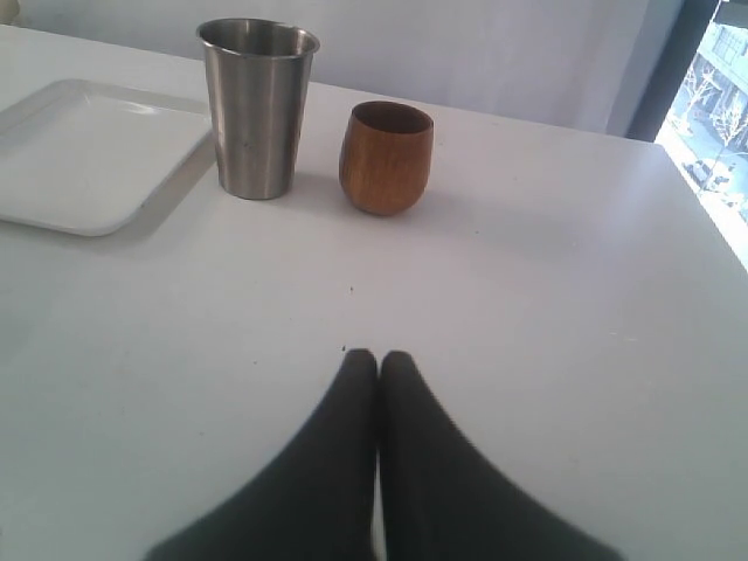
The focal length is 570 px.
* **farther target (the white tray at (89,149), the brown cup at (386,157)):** the white tray
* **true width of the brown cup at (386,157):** 7.2 centimeters
